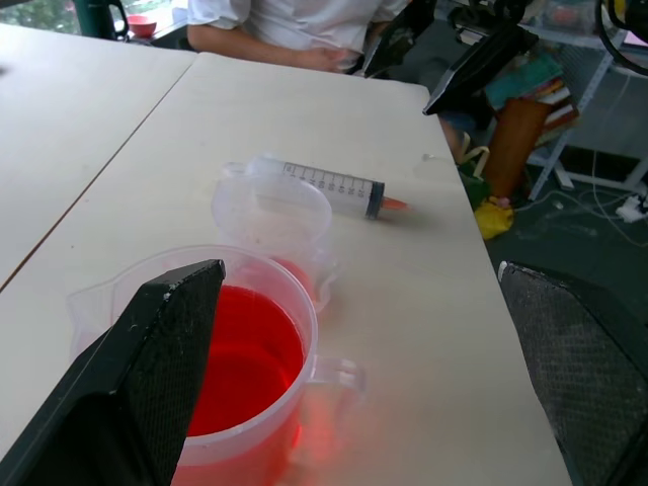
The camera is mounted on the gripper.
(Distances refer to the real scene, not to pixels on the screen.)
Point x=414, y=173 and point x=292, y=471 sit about 14in from each other.
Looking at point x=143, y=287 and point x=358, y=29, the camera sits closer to point x=143, y=287.
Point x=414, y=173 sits 19in from the camera.
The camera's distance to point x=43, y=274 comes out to 12in.
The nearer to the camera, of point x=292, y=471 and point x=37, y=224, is point x=292, y=471.
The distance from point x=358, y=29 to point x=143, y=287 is 43in.
